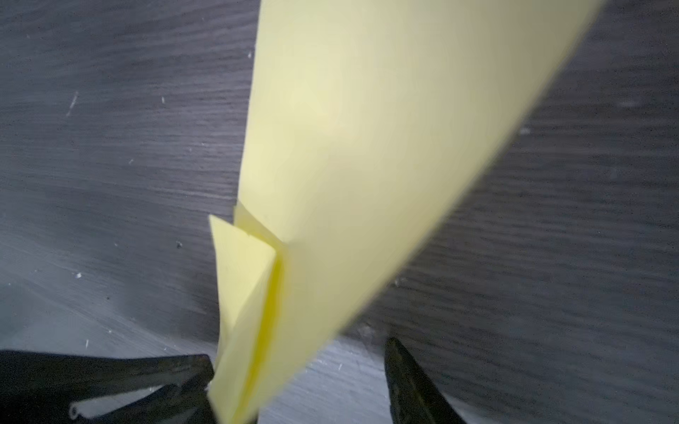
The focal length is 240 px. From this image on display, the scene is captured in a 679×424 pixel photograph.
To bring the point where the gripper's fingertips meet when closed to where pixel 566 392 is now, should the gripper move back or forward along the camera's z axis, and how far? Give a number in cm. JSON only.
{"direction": "back", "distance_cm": 1.9}

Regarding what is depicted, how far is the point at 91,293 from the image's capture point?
17.4 cm

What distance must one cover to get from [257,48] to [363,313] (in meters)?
0.107

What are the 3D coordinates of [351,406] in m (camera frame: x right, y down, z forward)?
(0.012, 0.081, 0.106)

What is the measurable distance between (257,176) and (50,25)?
0.167m

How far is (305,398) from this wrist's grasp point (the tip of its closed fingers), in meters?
0.041

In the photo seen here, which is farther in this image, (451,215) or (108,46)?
(108,46)

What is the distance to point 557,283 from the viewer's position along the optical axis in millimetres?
72

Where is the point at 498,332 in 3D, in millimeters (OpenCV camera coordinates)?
(58, 38, 80)

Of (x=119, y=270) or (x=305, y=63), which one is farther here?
(x=119, y=270)

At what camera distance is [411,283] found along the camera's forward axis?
0.088 metres

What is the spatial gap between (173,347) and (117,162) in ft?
0.361

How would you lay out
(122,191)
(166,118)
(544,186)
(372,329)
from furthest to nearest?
(122,191) → (166,118) → (372,329) → (544,186)

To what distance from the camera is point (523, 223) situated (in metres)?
0.073

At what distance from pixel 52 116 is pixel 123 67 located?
0.263 ft

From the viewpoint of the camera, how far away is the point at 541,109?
6.7 cm

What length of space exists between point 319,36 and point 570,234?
0.096 meters

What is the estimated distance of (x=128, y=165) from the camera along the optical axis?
0.444 feet

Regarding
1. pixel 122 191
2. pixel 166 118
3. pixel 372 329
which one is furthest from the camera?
pixel 122 191

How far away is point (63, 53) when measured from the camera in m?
0.141

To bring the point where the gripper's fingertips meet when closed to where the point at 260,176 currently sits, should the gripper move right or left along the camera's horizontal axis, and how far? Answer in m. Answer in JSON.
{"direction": "left", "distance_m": 0.026}

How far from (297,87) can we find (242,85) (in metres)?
0.028

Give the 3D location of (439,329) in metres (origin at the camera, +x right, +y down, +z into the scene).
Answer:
(0.041, 0.040, 0.087)

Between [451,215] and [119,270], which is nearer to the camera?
[451,215]

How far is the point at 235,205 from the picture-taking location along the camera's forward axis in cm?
11.1

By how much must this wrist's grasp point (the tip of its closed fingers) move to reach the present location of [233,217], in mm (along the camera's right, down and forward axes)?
(-42, -48, 18)

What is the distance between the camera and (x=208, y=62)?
104 millimetres
